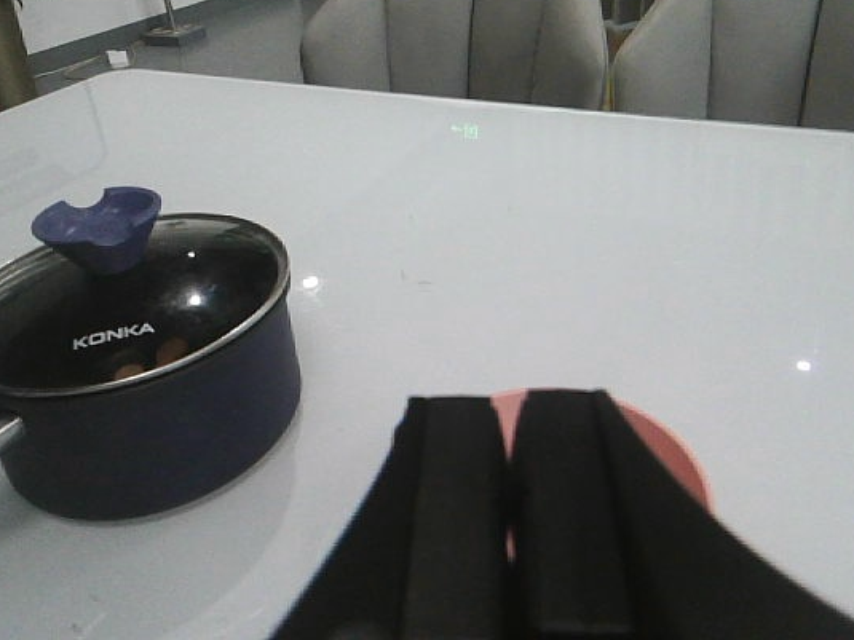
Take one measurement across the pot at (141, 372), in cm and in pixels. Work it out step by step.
True size ≈ 16.7 cm
Edges: (142, 189), (142, 514)
Apparent size = 514 − 189 = 325 px
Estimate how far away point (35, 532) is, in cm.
39.8
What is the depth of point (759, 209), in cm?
67.4
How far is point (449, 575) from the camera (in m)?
0.08
